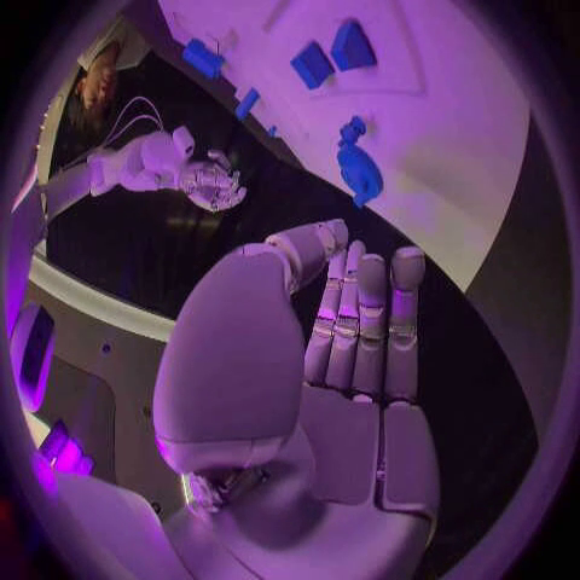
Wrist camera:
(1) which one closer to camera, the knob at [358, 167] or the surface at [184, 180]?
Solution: The knob at [358, 167], I think.
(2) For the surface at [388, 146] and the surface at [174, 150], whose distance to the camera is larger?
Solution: That would be the surface at [174, 150].
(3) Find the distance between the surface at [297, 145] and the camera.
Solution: 254 mm or so.
